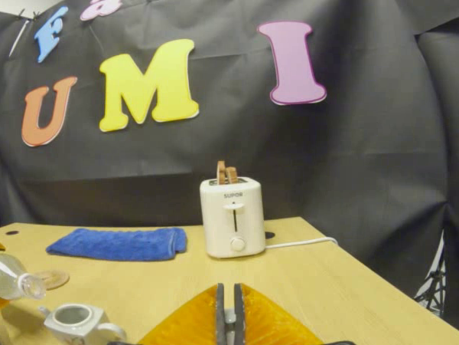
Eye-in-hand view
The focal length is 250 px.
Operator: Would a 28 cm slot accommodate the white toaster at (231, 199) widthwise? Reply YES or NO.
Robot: YES
